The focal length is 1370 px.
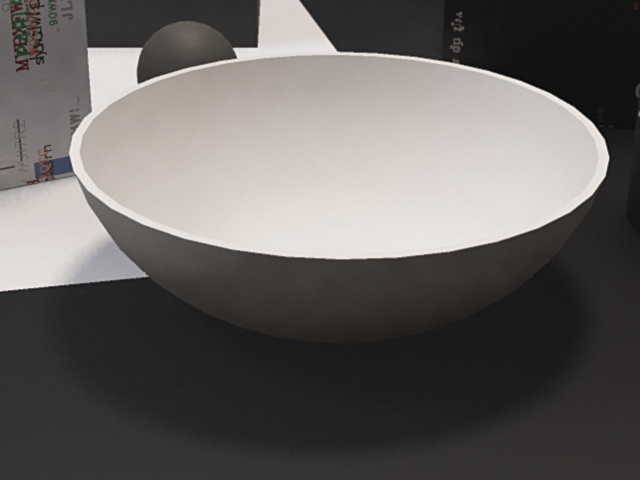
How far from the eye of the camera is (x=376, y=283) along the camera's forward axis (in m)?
0.359

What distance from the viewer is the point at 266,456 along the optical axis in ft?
1.190

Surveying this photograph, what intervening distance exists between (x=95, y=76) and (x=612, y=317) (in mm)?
295

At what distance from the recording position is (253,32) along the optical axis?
2.175 ft

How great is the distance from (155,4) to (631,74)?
9.12 inches

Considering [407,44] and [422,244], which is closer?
[422,244]

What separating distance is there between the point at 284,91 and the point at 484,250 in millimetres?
157

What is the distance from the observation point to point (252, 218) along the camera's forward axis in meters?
0.478

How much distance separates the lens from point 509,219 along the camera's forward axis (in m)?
0.455

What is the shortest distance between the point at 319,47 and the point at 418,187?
20.0cm

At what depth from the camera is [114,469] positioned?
14.06 inches

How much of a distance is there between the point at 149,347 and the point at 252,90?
0.399 feet

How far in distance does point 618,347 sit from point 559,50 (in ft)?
0.612

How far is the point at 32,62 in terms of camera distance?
498mm

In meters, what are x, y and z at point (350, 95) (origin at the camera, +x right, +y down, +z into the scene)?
(0.011, -0.053, 0.499)

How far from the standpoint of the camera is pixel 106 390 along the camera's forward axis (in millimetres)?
391

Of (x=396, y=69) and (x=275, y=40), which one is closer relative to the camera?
(x=396, y=69)

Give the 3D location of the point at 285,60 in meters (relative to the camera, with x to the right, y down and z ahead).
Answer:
(-0.013, -0.065, 0.496)

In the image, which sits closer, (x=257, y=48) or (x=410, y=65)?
(x=410, y=65)

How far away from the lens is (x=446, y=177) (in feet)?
1.584

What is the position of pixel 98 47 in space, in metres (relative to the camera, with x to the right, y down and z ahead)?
(-0.108, -0.094, 0.665)
